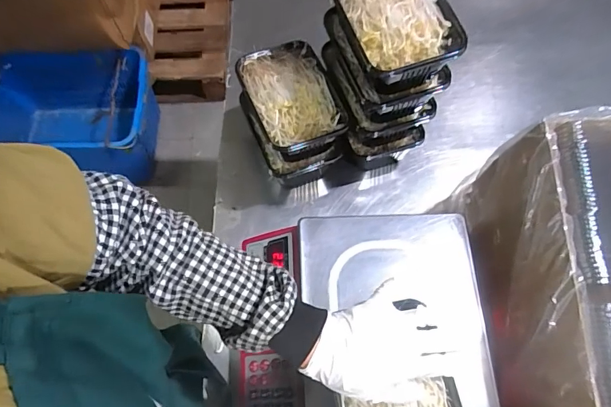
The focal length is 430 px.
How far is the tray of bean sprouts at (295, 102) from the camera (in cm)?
63.4
